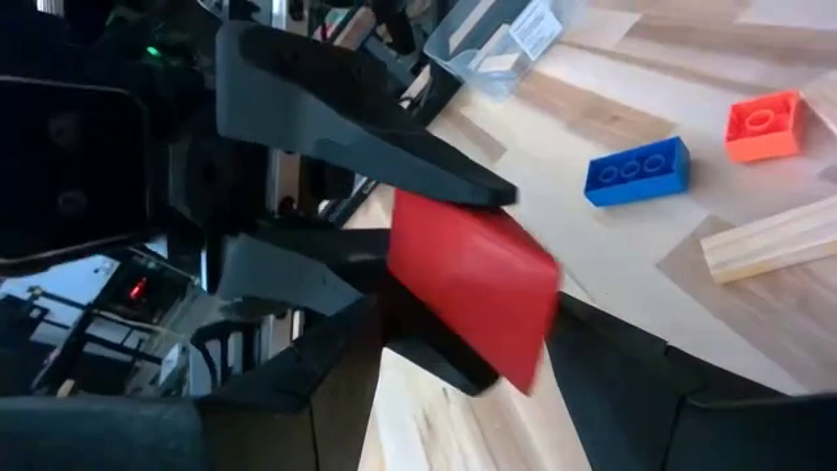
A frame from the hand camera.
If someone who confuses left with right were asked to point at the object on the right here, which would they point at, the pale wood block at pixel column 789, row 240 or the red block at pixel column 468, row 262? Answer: the red block
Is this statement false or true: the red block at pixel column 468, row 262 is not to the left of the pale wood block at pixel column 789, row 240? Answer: false
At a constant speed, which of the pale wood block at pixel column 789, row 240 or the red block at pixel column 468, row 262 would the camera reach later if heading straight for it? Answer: the pale wood block
